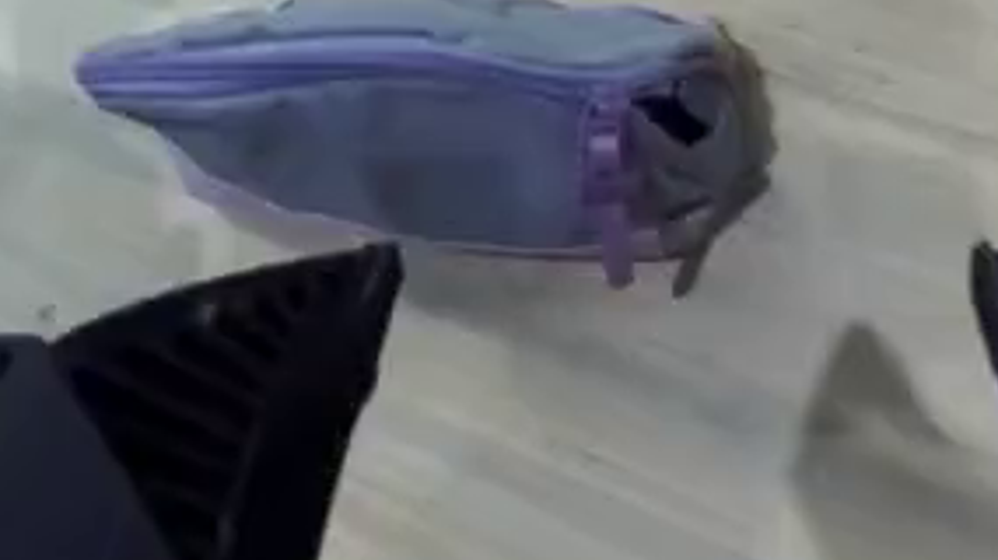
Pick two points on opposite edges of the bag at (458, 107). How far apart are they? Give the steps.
Actual size ≈ 20.3 cm
Opposite edges: (143, 35), (760, 177)
Size in the image = √((760 − 143)² + (177 − 35)²) = 633 px
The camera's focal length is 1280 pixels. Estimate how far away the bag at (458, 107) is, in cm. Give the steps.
Distance = focal length × actual size / size in the image = 1280 × 20.3 / 633 = 41.0 cm
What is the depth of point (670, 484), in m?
0.421
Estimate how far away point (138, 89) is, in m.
0.400
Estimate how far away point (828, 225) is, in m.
0.416
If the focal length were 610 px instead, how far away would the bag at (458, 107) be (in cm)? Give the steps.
Distance = focal length × actual size / size in the image = 610 × 20.3 / 633 = 19.6 cm
